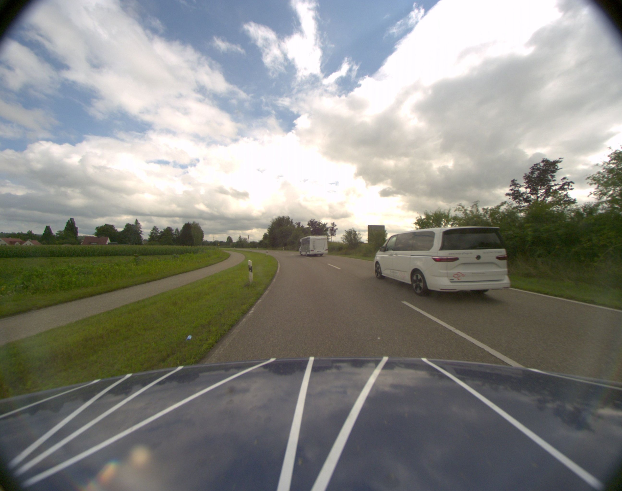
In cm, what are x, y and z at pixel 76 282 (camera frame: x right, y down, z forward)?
(-1024, 150, 948)

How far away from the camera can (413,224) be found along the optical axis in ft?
55.4

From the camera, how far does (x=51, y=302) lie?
7191mm

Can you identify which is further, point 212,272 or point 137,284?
point 212,272

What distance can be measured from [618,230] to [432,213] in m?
9.13

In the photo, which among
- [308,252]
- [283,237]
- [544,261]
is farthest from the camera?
[283,237]

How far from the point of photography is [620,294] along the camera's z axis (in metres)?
6.15

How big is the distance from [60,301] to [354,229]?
97.5ft

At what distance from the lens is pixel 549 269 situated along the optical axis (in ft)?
13.3

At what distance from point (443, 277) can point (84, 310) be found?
32.7ft

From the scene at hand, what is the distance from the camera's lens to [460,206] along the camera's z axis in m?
13.3

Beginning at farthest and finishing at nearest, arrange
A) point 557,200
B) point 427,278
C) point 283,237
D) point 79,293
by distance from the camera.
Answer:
point 283,237 → point 557,200 → point 79,293 → point 427,278

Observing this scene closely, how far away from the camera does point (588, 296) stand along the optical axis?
240 inches

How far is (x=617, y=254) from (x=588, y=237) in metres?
0.84

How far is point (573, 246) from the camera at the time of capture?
8963mm

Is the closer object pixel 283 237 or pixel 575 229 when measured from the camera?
pixel 575 229

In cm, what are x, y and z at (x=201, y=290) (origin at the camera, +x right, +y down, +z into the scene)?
(-447, 174, 884)

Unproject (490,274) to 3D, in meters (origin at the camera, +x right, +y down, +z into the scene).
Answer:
(3.26, 0.48, 4.01)

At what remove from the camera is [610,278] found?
630 centimetres

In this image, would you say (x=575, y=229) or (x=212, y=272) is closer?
(x=575, y=229)

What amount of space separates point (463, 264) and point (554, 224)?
28.1 ft

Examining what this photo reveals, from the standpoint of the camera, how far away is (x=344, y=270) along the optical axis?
13.3m

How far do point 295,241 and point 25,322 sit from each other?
54.0 m
